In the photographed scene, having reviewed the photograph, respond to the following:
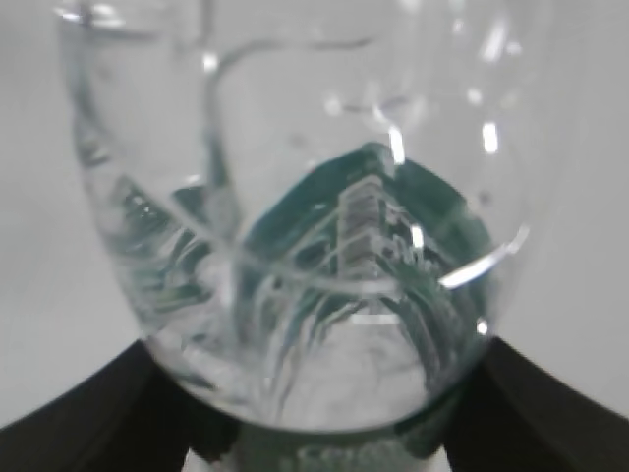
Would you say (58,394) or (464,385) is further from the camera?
(58,394)

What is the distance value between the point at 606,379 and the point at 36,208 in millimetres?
342

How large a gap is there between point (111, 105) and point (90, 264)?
91mm

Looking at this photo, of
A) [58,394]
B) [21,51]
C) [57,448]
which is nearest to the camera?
[57,448]

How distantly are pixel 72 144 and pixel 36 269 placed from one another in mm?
66

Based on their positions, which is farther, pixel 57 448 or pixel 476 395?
pixel 476 395

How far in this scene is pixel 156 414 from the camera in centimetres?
8.6

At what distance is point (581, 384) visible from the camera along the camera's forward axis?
0.30 metres

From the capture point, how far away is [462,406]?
3.83 inches

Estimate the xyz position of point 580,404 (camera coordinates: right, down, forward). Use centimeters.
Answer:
(4.1, 2.9, 7.5)

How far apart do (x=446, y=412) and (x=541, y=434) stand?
0.04 meters

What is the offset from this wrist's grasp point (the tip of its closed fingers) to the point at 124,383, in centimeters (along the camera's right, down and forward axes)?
(-3.1, 0.2, -4.1)

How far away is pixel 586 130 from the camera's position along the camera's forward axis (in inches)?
12.75

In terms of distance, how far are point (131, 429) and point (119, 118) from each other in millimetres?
208

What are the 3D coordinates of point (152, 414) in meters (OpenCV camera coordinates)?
(-0.028, 0.034, 0.084)

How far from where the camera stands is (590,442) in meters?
0.06

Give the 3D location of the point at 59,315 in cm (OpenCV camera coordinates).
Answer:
(-14.0, 5.3, 26.5)

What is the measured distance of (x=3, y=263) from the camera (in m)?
0.23

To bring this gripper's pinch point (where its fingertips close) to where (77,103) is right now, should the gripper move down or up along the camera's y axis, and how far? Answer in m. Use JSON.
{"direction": "up", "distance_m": 0.083}

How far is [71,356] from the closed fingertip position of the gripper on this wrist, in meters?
0.22

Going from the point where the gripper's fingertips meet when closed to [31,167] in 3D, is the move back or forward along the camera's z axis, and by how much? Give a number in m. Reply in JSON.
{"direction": "forward", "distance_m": 0.107}

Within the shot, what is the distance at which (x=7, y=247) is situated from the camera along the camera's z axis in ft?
0.74

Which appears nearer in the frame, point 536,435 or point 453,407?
point 536,435

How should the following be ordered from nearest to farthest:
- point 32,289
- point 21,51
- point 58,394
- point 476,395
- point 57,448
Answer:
point 57,448 → point 476,395 → point 21,51 → point 32,289 → point 58,394

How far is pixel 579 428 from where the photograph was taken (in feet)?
0.22

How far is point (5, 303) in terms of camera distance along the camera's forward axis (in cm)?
23.3
